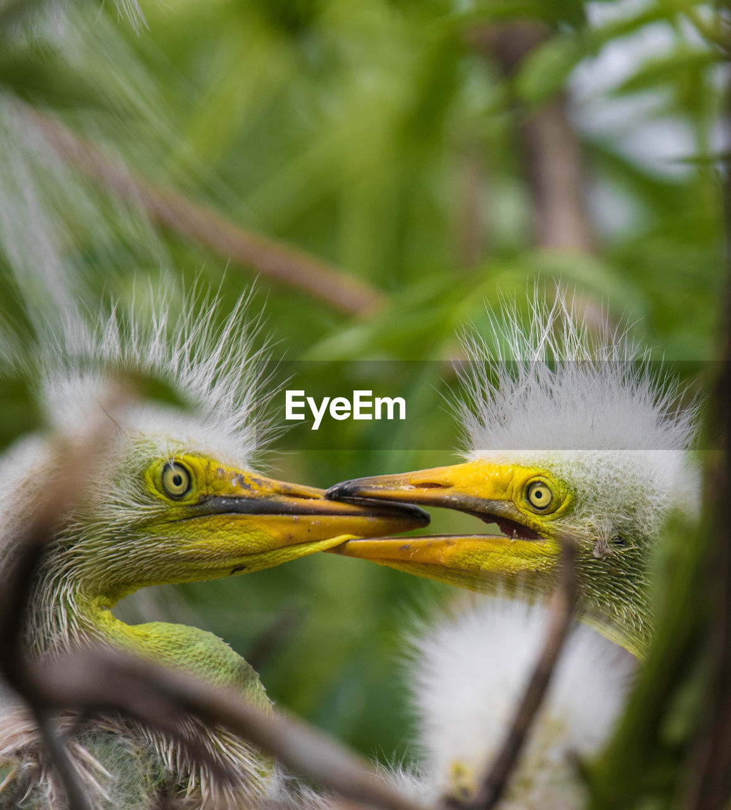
The direct distance between the young egret with open beak at (x=551, y=471) and the spot at (x=507, y=364) works out to 4.8 centimeters.
The estimated depth of the brown stick at (x=213, y=225) from the camera is 51.5 centimeters.
The spot at (x=116, y=169) lies at a distance from the brown stick at (x=213, y=225) of about 5.5 centimeters.
Between the spot at (x=332, y=631) and the spot at (x=507, y=364), the object deeper in the scene is the spot at (x=332, y=631).
Of the pair the spot at (x=116, y=169) and the spot at (x=141, y=641), the one farther out is the spot at (x=116, y=169).
From the lens, the young egret with open beak at (x=551, y=471) is about 31.3 centimeters away.
